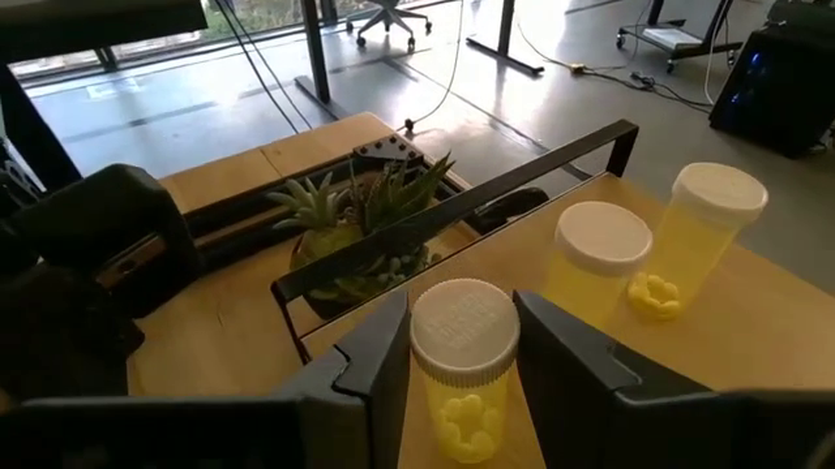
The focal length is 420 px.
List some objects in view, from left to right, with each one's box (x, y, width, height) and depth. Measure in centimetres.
1. black metal frame: [184, 134, 279, 140], 38.6 cm
2. green succulent plant: [267, 155, 186, 149], 32.2 cm
3. black metal frame: [270, 120, 369, 243], 16.5 cm
4. black metal frame: [295, 0, 55, 120], 247.3 cm
5. black metal frame: [466, 0, 78, 77], 298.7 cm
6. black metal frame: [617, 0, 125, 72], 301.8 cm
7. black computer tower: [710, 25, 125, 133], 201.2 cm

